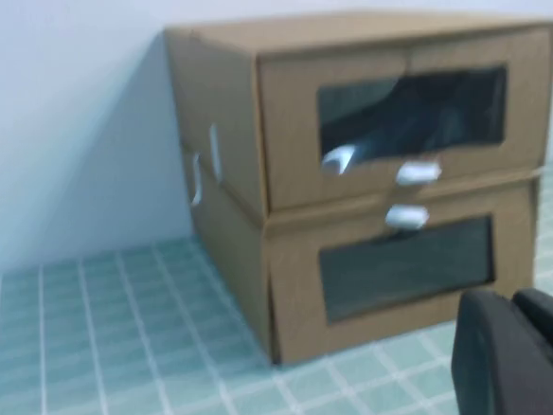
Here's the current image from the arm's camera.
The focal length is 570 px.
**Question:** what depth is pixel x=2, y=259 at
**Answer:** 678 millimetres

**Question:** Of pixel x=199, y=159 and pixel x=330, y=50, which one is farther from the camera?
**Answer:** pixel x=199, y=159

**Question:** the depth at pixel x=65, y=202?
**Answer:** 683 millimetres

